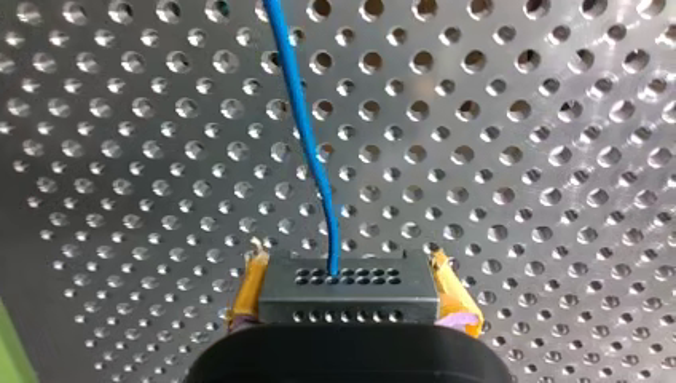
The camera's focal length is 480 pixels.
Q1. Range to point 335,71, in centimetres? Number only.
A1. 19.6

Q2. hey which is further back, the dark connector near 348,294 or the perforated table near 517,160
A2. perforated table

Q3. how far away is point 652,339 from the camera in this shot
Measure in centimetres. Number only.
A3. 25.0

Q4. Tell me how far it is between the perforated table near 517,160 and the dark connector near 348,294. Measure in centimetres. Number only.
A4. 12.9

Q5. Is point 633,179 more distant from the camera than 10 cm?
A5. Yes.

